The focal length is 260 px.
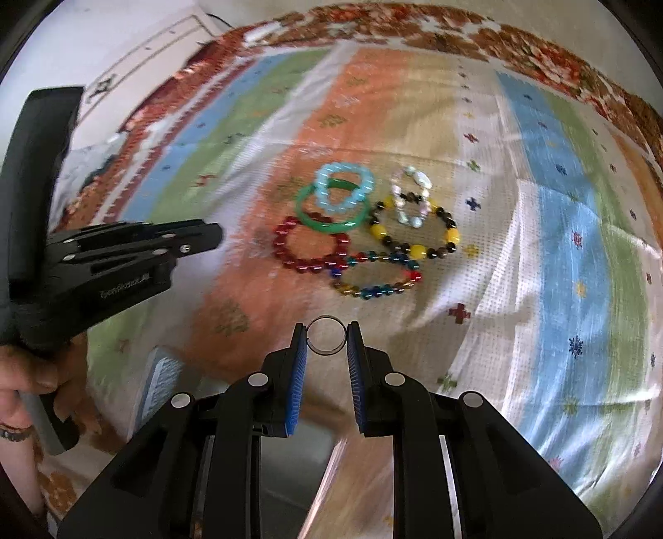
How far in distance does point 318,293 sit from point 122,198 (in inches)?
17.46

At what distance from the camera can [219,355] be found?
20.5 cm

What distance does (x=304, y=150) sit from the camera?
0.295 metres

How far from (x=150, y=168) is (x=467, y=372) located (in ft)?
1.843

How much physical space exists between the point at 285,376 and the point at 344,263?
14.9 cm

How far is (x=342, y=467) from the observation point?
0.148 m

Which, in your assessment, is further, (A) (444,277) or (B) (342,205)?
(B) (342,205)

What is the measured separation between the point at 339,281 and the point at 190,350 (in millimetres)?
156

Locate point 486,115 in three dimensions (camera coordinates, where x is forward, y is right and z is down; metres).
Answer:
(0.274, 0.232, -0.232)

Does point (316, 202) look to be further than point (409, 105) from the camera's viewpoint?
No

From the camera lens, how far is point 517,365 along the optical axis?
0.155 m

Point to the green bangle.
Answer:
[332,222]

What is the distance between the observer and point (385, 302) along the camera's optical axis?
0.203m

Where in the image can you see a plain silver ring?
[326, 336]

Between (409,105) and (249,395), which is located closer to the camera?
(249,395)

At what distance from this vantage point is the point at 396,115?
29.7cm

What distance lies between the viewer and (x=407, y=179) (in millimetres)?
247

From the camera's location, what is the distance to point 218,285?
0.233 meters

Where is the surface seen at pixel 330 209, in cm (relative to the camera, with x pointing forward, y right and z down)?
(24.6, 0.0, -6.1)
